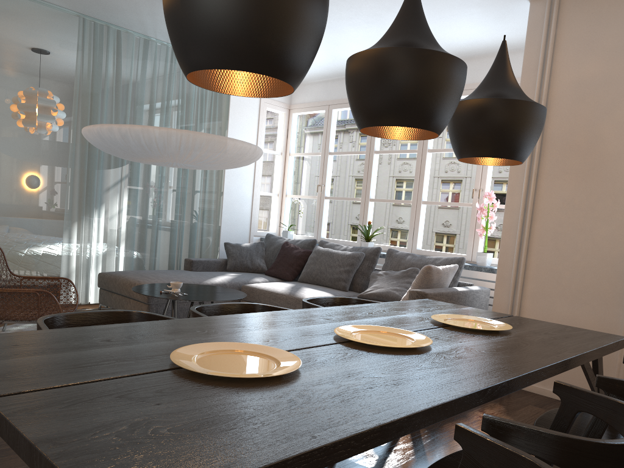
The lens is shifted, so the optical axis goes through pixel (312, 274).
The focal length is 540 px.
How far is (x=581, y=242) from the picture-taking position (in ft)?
11.9

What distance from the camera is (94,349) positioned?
1.49m

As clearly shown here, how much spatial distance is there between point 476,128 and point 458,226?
6152 cm

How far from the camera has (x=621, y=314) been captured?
3.47 metres

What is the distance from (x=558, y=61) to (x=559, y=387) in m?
2.95

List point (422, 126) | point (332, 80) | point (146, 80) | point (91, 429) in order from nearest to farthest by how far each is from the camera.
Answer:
1. point (91, 429)
2. point (422, 126)
3. point (146, 80)
4. point (332, 80)

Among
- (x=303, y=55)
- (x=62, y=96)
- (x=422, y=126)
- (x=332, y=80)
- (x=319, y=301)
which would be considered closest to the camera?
(x=303, y=55)

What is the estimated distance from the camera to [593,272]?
11.8 ft

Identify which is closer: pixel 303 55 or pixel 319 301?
pixel 303 55

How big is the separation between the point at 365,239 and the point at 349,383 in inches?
179

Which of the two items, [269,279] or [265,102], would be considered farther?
[265,102]

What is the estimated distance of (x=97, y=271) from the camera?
17.7ft

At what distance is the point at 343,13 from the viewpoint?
442 cm

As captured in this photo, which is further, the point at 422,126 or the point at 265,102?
the point at 265,102

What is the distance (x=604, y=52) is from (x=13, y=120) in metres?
4.66

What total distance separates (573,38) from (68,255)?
4.61 meters

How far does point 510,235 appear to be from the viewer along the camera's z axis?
3979 mm

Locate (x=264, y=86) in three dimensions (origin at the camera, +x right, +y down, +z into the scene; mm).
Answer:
(-133, -531, 1518)

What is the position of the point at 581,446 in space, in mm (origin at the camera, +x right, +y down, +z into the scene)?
(582, 371, 1164)

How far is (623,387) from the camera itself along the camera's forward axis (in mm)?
1713

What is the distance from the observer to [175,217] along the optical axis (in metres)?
5.96

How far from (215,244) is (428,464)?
440 cm

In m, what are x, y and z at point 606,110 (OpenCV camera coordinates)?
(1.93, -1.07, 3.52)
